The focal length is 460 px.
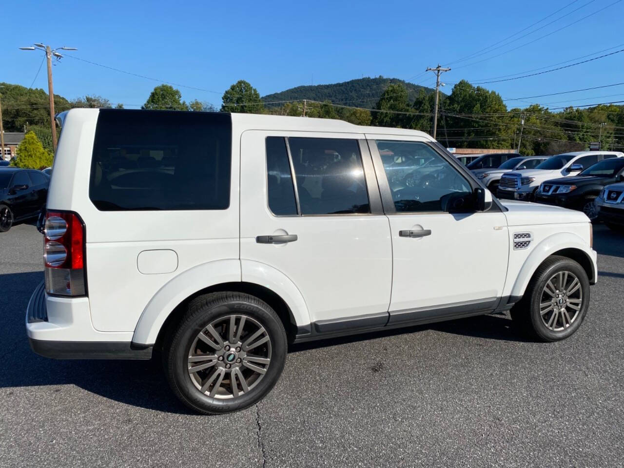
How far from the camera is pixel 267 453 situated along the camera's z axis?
269cm

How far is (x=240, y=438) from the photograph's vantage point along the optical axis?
112 inches

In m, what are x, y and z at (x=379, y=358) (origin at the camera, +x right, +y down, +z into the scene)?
(0.58, 1.08, 3.95)

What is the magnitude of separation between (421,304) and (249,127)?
74.9 inches

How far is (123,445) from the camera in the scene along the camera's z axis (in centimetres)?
274

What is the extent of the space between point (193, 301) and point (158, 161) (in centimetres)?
94

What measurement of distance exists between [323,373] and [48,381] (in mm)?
2150

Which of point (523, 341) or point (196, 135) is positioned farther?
point (523, 341)

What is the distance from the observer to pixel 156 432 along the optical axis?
113 inches

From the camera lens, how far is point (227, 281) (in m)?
2.94

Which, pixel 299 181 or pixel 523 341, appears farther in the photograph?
pixel 523 341

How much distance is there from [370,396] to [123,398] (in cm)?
180

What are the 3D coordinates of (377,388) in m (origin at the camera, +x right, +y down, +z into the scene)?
(0.49, 1.17, 3.43)

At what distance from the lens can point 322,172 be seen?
334 cm

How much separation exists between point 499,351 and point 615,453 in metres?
1.46

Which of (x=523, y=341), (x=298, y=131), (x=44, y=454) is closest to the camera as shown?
(x=44, y=454)

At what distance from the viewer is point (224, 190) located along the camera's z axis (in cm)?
301

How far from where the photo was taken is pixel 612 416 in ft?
9.97

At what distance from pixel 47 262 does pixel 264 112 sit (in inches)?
2946

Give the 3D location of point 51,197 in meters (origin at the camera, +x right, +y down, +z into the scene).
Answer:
(-1.56, -0.22, 2.73)

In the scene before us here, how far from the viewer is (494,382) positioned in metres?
3.51

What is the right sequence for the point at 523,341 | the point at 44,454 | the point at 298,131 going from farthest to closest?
the point at 523,341 > the point at 298,131 > the point at 44,454
